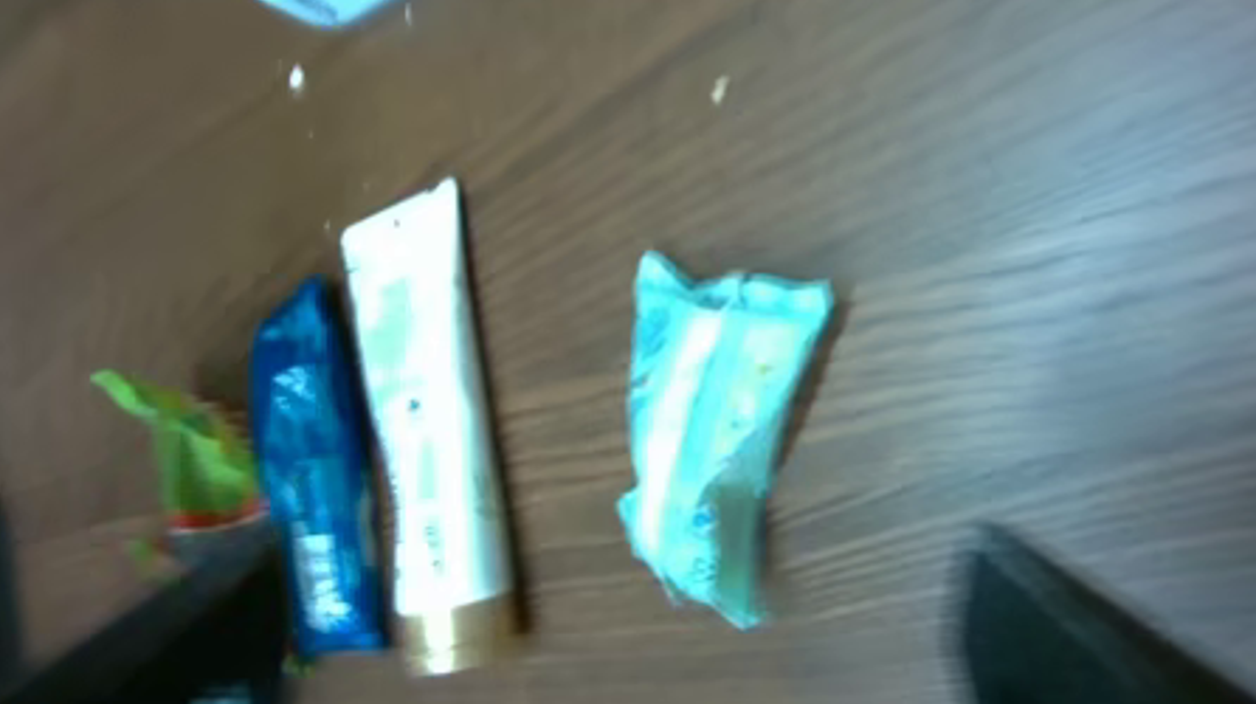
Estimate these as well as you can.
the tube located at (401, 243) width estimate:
5 cm.
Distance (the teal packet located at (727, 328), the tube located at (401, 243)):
19 cm.
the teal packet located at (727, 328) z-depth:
32 cm.
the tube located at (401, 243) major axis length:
21 cm.
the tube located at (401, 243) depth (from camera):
44 cm.
